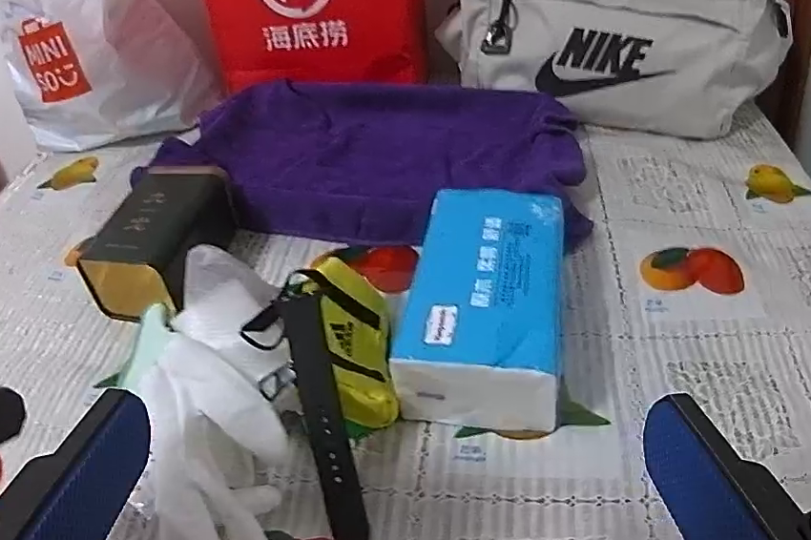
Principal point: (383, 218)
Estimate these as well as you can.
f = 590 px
Q: Give the 3D coordinates of the blue tissue pack relative to the camera origin, in inches, with the axis convention x right, y down, z forward.
A: (1.7, 2.2, 11.8)
